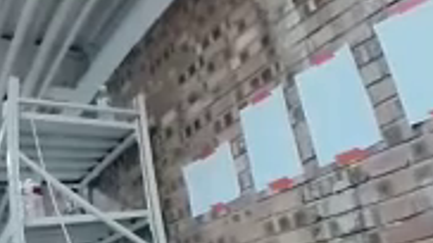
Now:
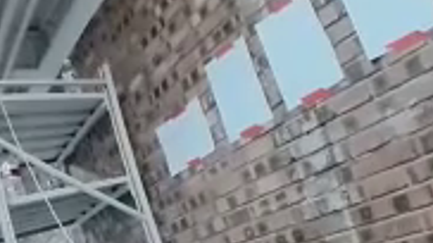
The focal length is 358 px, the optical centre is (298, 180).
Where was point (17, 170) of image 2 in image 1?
[39, 189]
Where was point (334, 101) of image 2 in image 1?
[369, 162]
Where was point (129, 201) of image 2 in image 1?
[147, 236]
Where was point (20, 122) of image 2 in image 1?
[48, 141]
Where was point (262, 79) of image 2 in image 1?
[297, 132]
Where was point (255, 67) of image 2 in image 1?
[291, 119]
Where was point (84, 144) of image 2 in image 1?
[109, 171]
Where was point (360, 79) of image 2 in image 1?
[398, 143]
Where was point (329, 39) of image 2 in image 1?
[370, 98]
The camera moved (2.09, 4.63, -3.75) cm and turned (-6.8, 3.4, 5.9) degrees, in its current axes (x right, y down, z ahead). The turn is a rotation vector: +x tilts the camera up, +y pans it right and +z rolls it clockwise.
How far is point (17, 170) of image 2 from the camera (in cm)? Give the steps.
Match in image 1: (39, 189)
Lens distortion: too large to triangulate
Depth ~ 142.5 cm
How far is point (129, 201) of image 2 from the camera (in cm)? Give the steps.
Match in image 1: (147, 236)
Lens distortion: too large to triangulate
Depth ~ 165.1 cm
